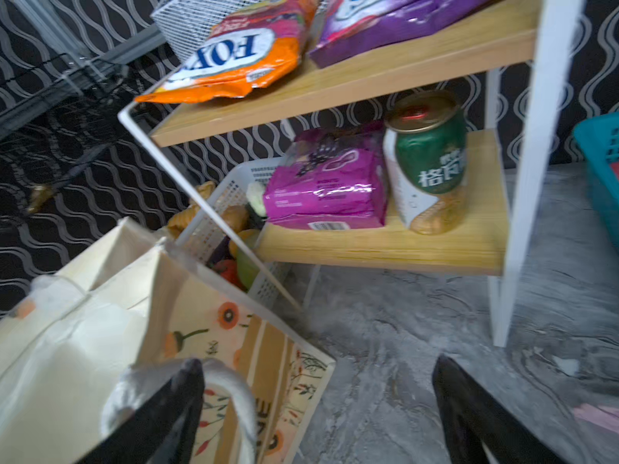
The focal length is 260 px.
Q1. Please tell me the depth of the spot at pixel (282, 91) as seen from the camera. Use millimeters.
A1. 176

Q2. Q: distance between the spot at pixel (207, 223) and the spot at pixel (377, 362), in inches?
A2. 17.8

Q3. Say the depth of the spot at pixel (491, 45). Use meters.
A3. 0.113

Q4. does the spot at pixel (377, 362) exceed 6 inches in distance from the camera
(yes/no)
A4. yes

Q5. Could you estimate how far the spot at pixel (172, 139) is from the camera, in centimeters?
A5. 23.0

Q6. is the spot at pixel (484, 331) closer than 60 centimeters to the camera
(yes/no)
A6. yes

